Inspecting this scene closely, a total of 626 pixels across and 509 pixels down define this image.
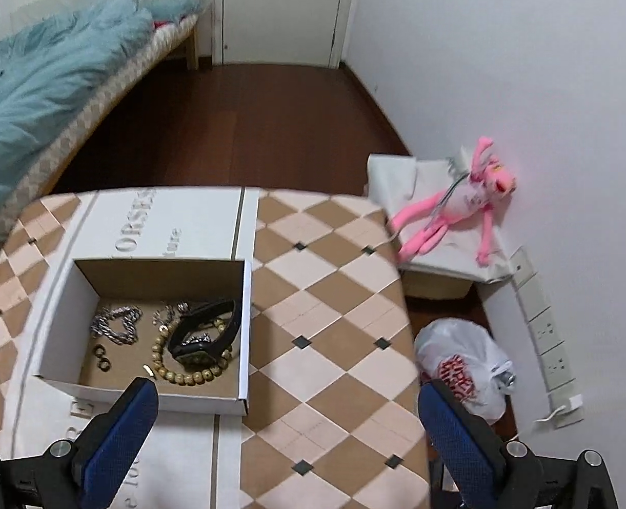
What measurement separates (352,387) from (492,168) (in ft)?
2.18

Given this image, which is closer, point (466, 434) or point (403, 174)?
point (466, 434)

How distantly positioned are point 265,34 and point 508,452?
2.42 metres

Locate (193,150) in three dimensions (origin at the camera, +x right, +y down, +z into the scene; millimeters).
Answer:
(-484, -443, 1203)

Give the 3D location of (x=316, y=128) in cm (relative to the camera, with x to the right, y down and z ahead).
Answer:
(2.5, -60.6, 143.1)

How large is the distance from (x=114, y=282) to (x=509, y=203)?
0.85 metres

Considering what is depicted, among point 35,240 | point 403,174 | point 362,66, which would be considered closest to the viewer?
point 35,240

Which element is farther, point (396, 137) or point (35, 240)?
point (396, 137)

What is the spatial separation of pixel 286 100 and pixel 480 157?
3.966ft

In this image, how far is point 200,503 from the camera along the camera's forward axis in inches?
7.34

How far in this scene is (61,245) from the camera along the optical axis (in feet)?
1.05

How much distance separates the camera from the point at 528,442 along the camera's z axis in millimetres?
540

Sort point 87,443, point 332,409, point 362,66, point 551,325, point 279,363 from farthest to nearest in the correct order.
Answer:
point 362,66 > point 551,325 > point 279,363 > point 332,409 > point 87,443

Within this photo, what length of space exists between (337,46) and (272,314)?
90.78 inches

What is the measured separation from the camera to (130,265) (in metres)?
0.25

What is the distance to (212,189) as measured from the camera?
41.3 centimetres

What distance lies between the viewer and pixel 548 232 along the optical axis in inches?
22.65

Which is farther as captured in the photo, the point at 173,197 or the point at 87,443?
the point at 173,197

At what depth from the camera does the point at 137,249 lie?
1.096 feet

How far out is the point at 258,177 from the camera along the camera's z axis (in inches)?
44.82

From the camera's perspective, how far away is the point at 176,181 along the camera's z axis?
3.520 ft

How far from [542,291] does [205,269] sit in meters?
0.71

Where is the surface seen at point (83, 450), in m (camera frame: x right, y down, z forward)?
(-0.059, 0.049, 0.054)
